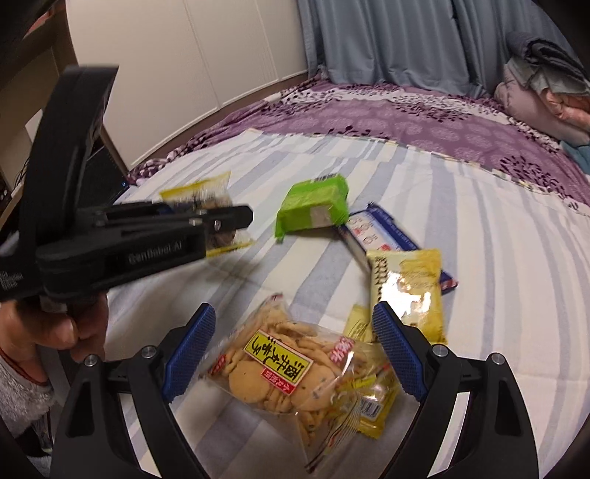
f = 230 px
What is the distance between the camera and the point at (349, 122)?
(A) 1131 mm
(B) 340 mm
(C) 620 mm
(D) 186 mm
C
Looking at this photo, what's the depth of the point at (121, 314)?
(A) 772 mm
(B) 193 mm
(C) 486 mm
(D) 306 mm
B
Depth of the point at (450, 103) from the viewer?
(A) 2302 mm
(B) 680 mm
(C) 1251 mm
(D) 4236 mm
B
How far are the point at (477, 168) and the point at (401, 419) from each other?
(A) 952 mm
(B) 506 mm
B
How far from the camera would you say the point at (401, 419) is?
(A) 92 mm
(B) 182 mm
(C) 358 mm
A
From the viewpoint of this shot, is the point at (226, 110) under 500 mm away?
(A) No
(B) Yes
A
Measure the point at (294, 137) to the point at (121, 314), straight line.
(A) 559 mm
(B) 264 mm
A
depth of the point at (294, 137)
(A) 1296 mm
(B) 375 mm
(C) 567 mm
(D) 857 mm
C
